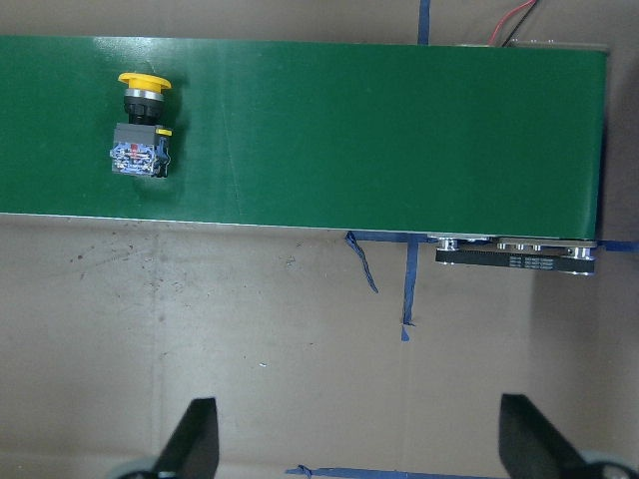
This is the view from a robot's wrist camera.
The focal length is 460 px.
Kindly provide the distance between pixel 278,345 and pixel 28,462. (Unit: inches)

11.5

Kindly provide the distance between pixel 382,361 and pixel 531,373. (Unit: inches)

5.7

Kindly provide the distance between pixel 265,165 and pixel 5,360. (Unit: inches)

13.7

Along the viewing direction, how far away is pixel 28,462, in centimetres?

48.0

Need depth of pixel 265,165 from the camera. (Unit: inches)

15.0

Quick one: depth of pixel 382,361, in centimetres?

45.7

